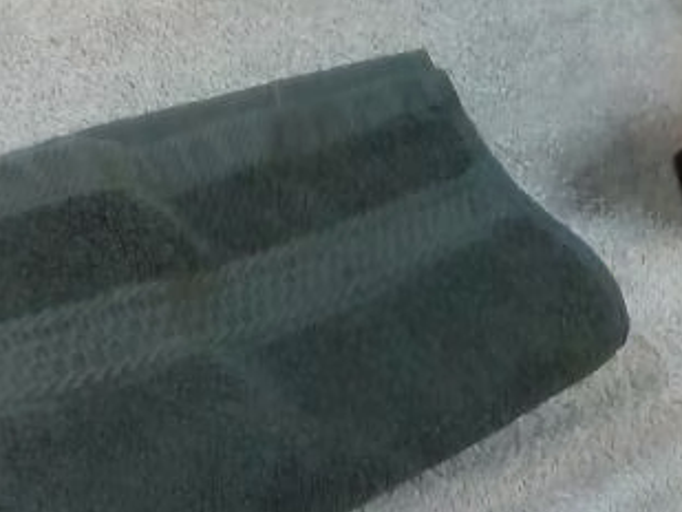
### Which is closer to where the photo was taken from, the surface at x=100, y=283 or the surface at x=643, y=177?
Options: the surface at x=643, y=177 | the surface at x=100, y=283
the surface at x=100, y=283

### Range to the surface at x=98, y=449?
Options: 39.7 centimeters | 18.9 centimeters
39.7 centimeters

### which is nearer, the surface at x=230, y=495 or the surface at x=171, y=91
Options: the surface at x=230, y=495 | the surface at x=171, y=91
the surface at x=230, y=495

### What distance is the surface at x=18, y=190 from the camera at?
Options: 42.8 centimeters | 84.8 centimeters
42.8 centimeters

### If you stretched a string from the surface at x=18, y=190 straight to the surface at x=184, y=151, how long would it be?
Options: 8.9 centimeters | 5.8 centimeters | 21.0 centimeters | 13.7 centimeters
5.8 centimeters

### What distance is there between the surface at x=100, y=283 and the surface at x=98, y=449?
Options: 5.4 centimeters | 7.8 centimeters
5.4 centimeters

### Not the pixel distance, the real one: how far is the surface at x=643, y=177 from the surface at x=230, y=495?
Options: 23.6 centimeters | 9.0 centimeters | 38.3 centimeters | 14.6 centimeters
23.6 centimeters

### please estimate depth for the surface at x=184, y=151
Options: 22.6 centimeters | 46.0 centimeters | 93.7 centimeters
46.0 centimeters

